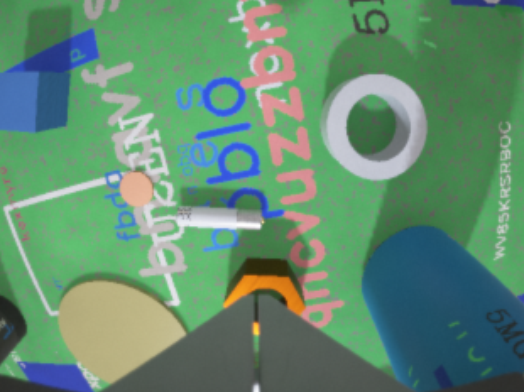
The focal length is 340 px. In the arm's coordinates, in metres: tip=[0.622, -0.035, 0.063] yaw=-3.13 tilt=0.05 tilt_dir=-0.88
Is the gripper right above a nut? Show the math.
Nut: at (271, 277)
Going straight down, the gripper lands at: (260, 220)
Offset right in the picture ≈ 0.006 m
Offset up in the picture ≈ -0.028 m
Picture right, in the arm's axes = (cos(yaw), sin(yaw)) = (cos(-3.13), sin(-3.13)) = (-1.000, -0.012)
Picture up, in the arm's axes = (-sin(yaw), cos(yaw)) = (0.012, -1.000)
Move = offset right × picture right + offset up × picture up = 0.006 × (-1.000, -0.012) + (-0.028) × (0.012, -1.000) = (-0.006, 0.028) m
Goal = tip + move = (0.622, -0.035) + (-0.006, 0.028) = (0.616, -0.007) m
Distance to move = √((-0.006)² + 0.028²) = 0.029 m
Lined up (within 0.02 m)? 0.029 ≥ 0.02, so no
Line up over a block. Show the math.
Block: at (31, 100)
Going straight down, the gripper lands at: (260, 220)
Offset right in the picture ≈ -0.110 m
Offset up in the picture ≈ 0.068 m
Picture right, in the arm's axes = (cos(yaw), sin(yaw)) = (cos(-3.13), sin(-3.13)) = (-1.000, -0.012)
Picture up, in the arm's axes = (-sin(yaw), cos(yaw)) = (0.012, -1.000)
Move = offset right × picture right + offset up × picture up = -0.110 × (-1.000, -0.012) + 0.068 × (0.012, -1.000) = (0.111, -0.067) m
Goal = tip + move = (0.622, -0.035) + (0.111, -0.067) = (0.733, -0.102) m
Distance to move = √(0.111² + (-0.067)²) = 0.130 m
Lined up to begin with (within 0.02 m)? 0.130 ≥ 0.02, so no
